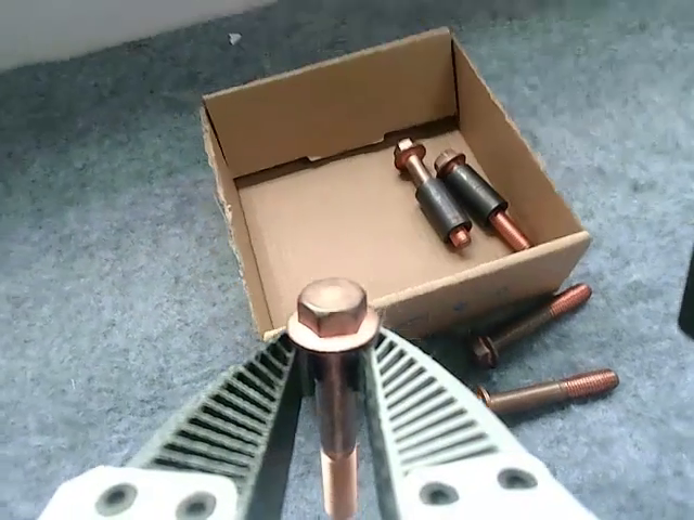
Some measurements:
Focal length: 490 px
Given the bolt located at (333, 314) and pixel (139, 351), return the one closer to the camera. The bolt located at (333, 314)
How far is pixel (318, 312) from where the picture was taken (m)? Around 0.110m
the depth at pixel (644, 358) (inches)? Around 9.4in
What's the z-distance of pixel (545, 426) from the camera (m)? Around 0.226m
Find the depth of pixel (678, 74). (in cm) Around 33.1cm
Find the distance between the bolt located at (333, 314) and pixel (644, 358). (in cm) Around 19.9cm
